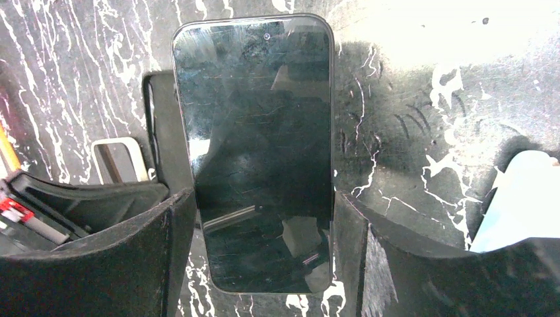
**What is the distance between the camera and the point at 279,233?**
roughly 15.2 cm

**What is the distance between the camera and the point at 465,226?**
roughly 18.7 cm

**What is the distance between the camera and the point at 306,207?**
roughly 14.6 cm

**What is the distance between the camera and the point at 32,130?**
roughly 41.0 cm

**What is the distance between the camera and the point at 103,100?**
roughly 31.7 cm

**What is the distance between the camera and the point at 404,107?**
roughly 18.3 cm

